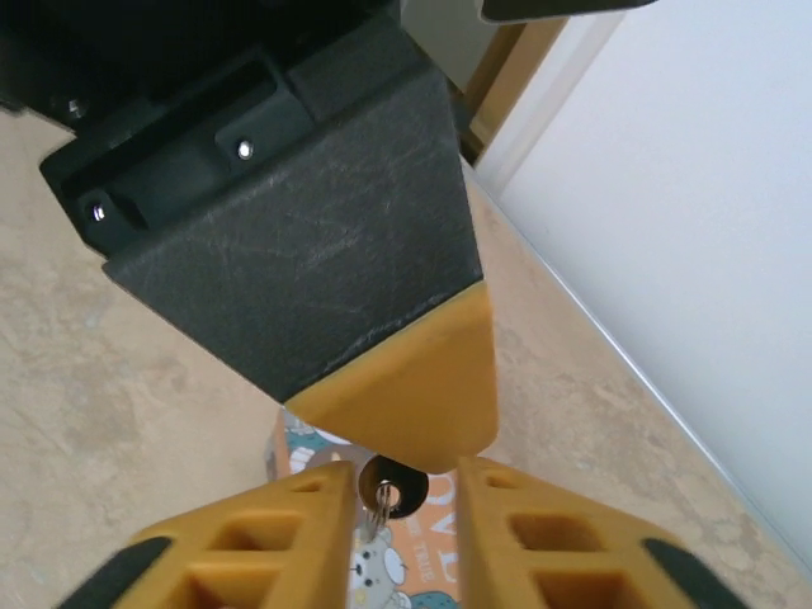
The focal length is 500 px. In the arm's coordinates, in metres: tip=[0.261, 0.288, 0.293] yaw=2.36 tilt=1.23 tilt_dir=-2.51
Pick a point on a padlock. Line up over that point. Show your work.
Padlock: pixel (392, 489)
Spot straight below the gripper: (406, 481)
Offset right in the picture ≈ 0.001 m
Offset up in the picture ≈ 0.003 m
Picture right, in the arm's axes = (cos(yaw), sin(yaw)) = (cos(2.36), sin(2.36)) = (-0.710, 0.704)
Picture up, in the arm's axes = (-sin(yaw), cos(yaw)) = (-0.704, -0.710)
Move = offset right · picture right + offset up · picture up = 0.001 · (-0.710, 0.704) + 0.003 · (-0.704, -0.710) = (-0.003, -0.001) m
Target = tip + move = (0.261, 0.288) + (-0.003, -0.001) = (0.258, 0.287) m
Distance to move = √((-0.003)² + (-0.001)²) = 0.003 m
Lined up before the move (within 0.02 m)? 0.003 < 0.02, so yes
